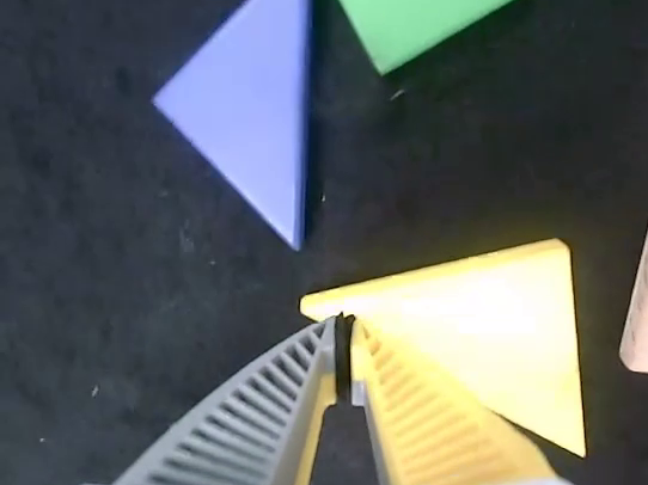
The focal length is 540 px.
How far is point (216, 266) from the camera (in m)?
0.144
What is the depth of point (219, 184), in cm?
13.5
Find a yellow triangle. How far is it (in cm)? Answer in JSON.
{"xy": [476, 301], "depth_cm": 13.4}
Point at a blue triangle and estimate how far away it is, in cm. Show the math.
Position in the image: (237, 100)
Opposite edges: (155, 105), (305, 109)
Apparent size = sqrt((305 - 155)^2 + (109 - 105)^2) = 150 px
Physical size: about 3.3 cm
Depth = focal length * physical size / apparent size = 540 * 3.3 / 150 = 11.9 cm
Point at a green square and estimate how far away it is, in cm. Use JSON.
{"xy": [402, 12], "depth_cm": 11.1}
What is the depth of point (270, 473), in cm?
8.2
